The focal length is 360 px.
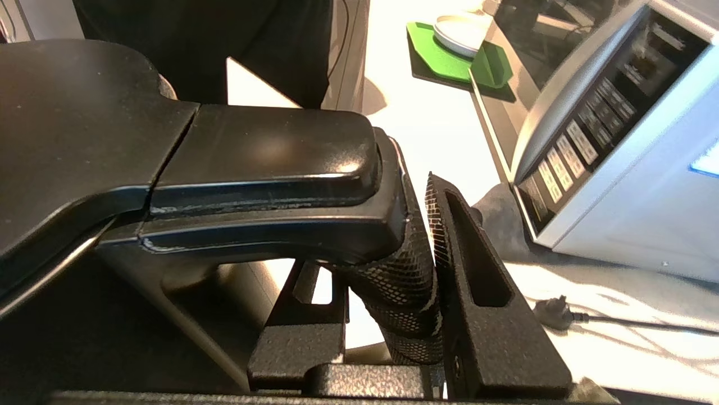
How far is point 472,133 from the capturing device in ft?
2.23

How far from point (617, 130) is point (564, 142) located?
76mm

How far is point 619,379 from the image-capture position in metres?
0.38

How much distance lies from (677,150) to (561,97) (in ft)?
0.41

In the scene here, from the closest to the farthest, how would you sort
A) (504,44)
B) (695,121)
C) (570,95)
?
(695,121)
(570,95)
(504,44)

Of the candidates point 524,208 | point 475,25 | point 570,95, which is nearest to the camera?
point 570,95

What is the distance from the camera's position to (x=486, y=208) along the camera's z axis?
50.4 cm

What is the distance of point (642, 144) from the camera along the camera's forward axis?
0.33m

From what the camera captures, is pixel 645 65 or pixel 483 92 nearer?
pixel 645 65

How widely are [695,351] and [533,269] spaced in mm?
203

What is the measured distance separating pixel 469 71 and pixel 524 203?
412 millimetres

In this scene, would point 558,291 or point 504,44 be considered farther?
point 504,44

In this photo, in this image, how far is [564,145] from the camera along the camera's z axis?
0.42 meters

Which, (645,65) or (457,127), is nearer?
(645,65)

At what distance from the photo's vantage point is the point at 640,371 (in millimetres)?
393

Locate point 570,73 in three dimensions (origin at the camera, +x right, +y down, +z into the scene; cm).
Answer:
(23.3, -14.6, 39.9)

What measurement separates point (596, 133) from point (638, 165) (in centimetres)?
5.0

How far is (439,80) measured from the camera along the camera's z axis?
2.543 feet

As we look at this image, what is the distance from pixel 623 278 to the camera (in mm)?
465

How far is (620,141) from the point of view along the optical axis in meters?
0.34

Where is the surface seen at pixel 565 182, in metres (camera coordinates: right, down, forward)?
(0.230, -0.025, 0.405)

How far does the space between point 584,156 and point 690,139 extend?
0.08 m

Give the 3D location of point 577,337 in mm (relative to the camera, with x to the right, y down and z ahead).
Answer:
(239, 147, 397)
